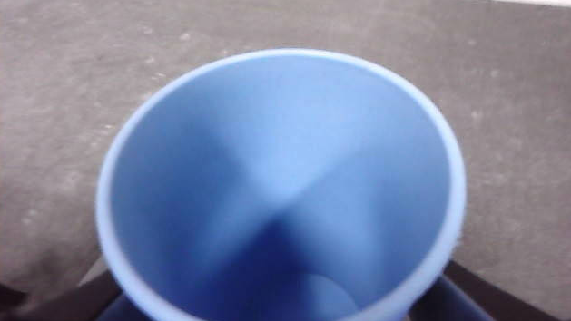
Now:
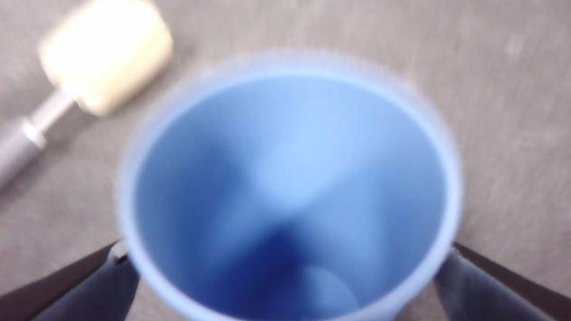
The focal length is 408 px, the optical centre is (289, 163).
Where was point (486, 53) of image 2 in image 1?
[457, 119]
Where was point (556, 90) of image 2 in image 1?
[504, 145]
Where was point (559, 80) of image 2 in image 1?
[506, 138]
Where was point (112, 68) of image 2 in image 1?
hidden
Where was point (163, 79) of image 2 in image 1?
hidden
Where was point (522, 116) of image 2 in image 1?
[481, 165]
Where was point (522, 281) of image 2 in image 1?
on the gripper
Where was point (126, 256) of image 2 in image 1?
on the gripper
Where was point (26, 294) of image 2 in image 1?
on the gripper
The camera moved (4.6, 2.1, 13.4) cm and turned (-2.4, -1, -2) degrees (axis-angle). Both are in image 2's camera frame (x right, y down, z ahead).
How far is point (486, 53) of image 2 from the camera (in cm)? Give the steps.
Match in image 1: (457, 119)
Lens distortion: small
Without the rotation = (457, 119) rotated by (2.4, 1, 2) degrees = (468, 107)
Disparity in y = 107 - 53 = 54 px
Pixels from centre = 107 - 163 = -56 px
Depth = (focal length × move down - pixels from centre × move ahead) / disparity = (408 × 2.1 - (-56) × 13.4) / 54 = (856.8 - (-750.4)) / 54 = 1607.2 / 54 = 29.8 cm
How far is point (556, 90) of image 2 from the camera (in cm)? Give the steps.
Match in image 1: (504, 145)
Lens distortion: small
Without the rotation = (504, 145) rotated by (2.4, 1, 2) degrees = (515, 135)
Disparity in y = 135 - 90 = 45 px
Pixels from centre = 135 - 163 = -28 px
Depth = (focal length × move down - pixels from centre × move ahead) / disparity = (408 × 2.1 - (-28) × 13.4) / 45 = (856.8 - (-375.2)) / 45 = 1232 / 45 = 27.4 cm
